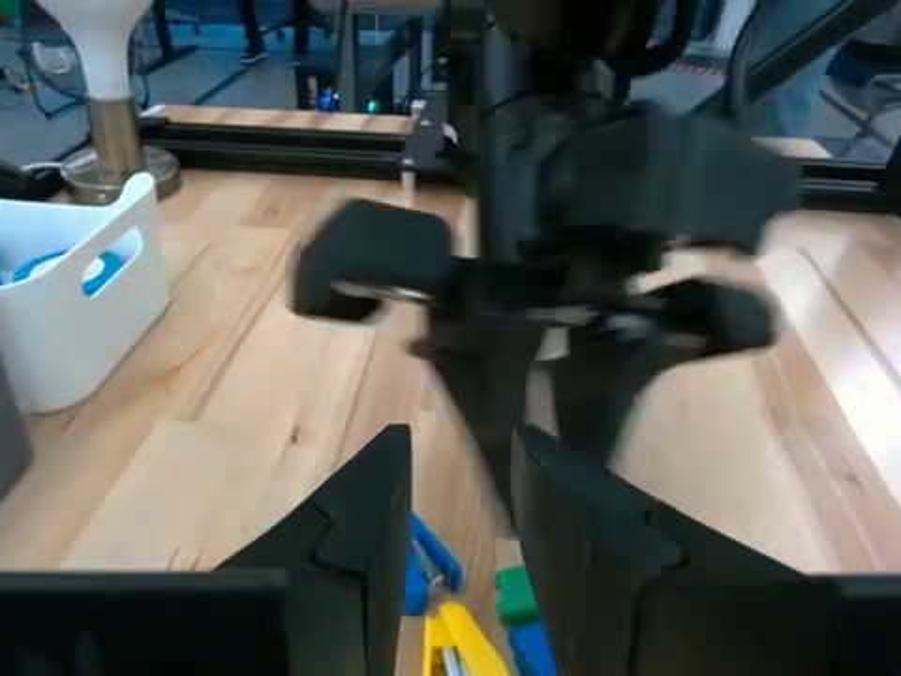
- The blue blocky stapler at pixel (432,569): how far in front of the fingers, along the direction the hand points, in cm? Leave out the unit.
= 9.1
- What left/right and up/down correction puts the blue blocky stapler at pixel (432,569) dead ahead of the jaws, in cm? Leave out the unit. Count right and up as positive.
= -0.2, -10.4
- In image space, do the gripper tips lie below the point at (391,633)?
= no
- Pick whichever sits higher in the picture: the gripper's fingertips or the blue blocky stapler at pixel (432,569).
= the gripper's fingertips
